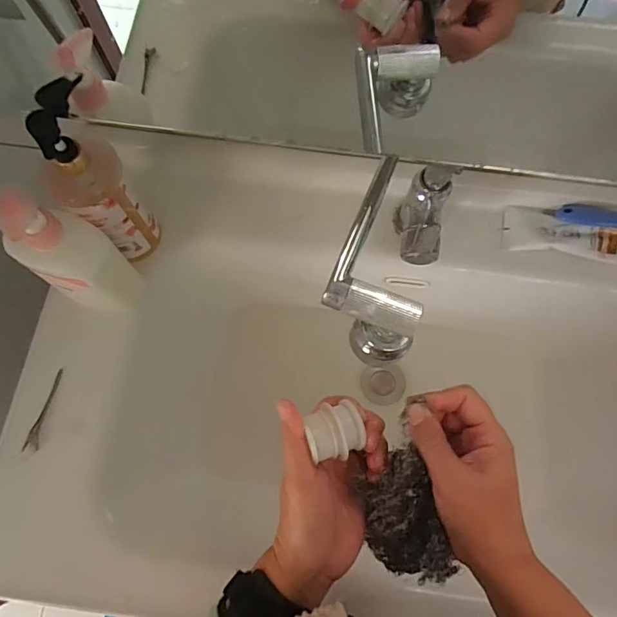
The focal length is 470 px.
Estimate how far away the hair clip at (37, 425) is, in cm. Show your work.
Endpoints: (60, 368), (32, 451)
Real size ~ 9.0 cm
Apparent size = sqrt((60 - 32)**2 + (451 - 368)**2) = 88 px
Distance from the camera = focal length * real size / apparent size = 470 * 9.0 / 88 = 48.1 cm
